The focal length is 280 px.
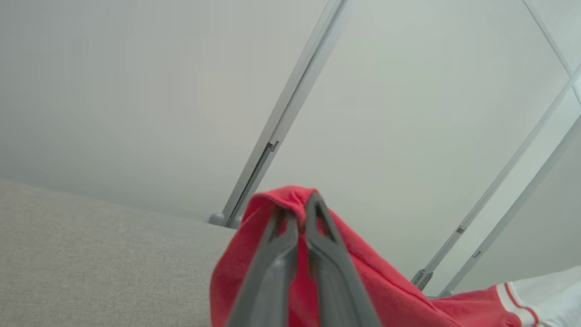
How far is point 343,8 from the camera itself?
660mm

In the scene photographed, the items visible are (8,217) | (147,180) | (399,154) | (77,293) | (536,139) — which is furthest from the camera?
(536,139)

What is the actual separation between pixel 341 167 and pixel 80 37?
69.9 cm

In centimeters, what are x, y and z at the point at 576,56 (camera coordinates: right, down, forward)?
(109.9, -41.4, 98.7)

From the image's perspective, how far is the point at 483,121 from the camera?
98.1cm

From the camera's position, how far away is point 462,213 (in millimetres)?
1188

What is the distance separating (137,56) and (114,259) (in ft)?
1.445

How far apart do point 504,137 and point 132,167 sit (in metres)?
1.273

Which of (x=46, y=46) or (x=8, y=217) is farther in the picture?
(x=46, y=46)

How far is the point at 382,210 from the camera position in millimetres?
1027

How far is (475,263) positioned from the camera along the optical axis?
108.3 centimetres

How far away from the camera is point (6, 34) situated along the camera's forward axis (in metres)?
0.495

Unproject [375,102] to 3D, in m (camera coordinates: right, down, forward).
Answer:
(0.245, -0.177, 0.808)

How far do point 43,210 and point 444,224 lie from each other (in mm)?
1297

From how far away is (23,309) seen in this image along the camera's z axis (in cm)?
21.7

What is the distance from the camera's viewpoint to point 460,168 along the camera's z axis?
105.4 centimetres

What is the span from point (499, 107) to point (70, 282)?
1230mm

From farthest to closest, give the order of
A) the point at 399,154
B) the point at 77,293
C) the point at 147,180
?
1. the point at 399,154
2. the point at 147,180
3. the point at 77,293

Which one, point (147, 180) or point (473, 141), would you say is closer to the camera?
point (147, 180)

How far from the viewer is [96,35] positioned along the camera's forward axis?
0.541 meters

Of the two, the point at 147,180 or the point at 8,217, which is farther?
the point at 147,180

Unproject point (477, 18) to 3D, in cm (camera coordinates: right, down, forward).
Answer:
(54.5, -42.4, 78.1)

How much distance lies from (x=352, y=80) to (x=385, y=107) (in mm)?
146
